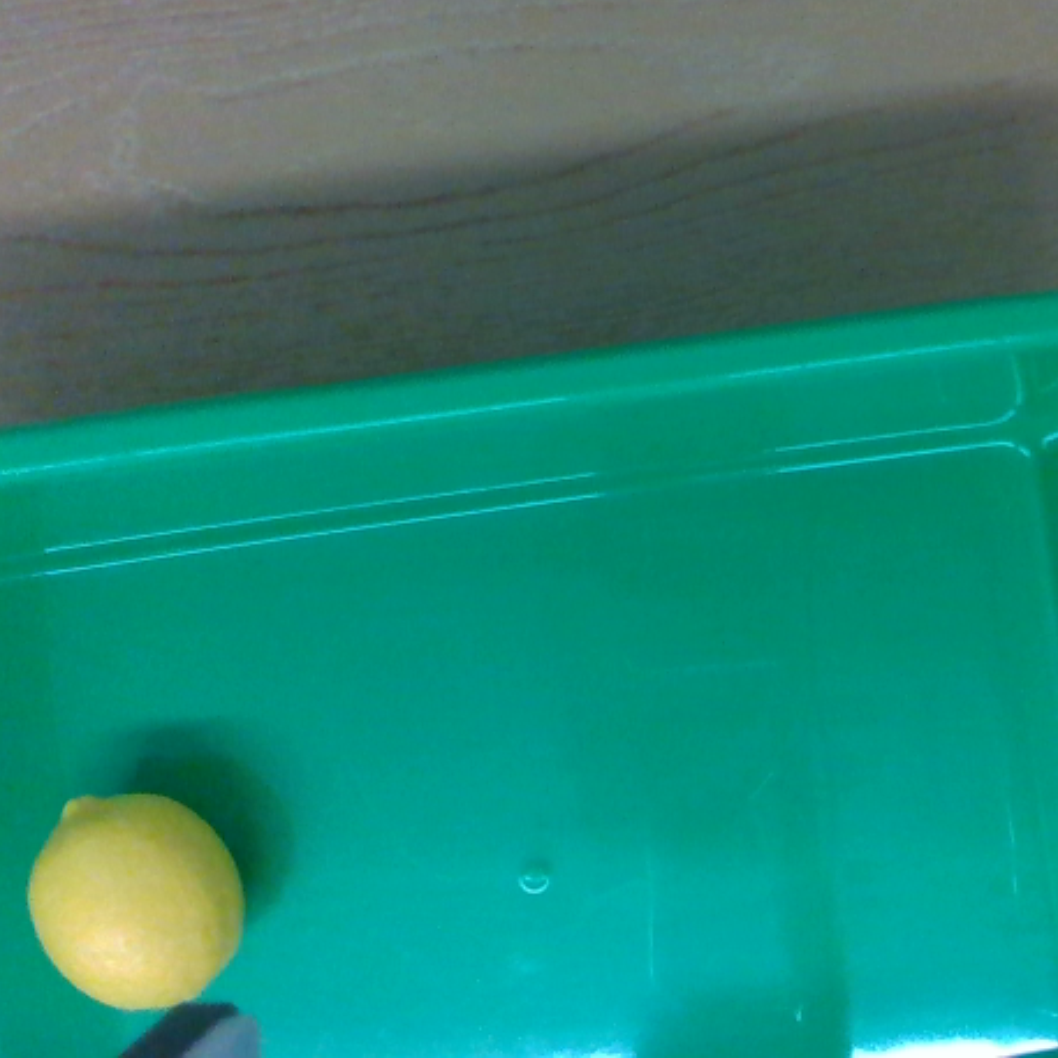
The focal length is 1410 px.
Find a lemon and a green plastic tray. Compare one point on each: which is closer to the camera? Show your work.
Lemon: pixel (135, 885), depth ≈ 38.7 cm
Green plastic tray: pixel (836, 688), depth ≈ 44.1 cm
Compare the depths: 38.7 < 44.1
Closer to the camera: lemon
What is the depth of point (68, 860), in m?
0.39
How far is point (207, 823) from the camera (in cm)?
41.7
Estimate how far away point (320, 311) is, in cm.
43.5
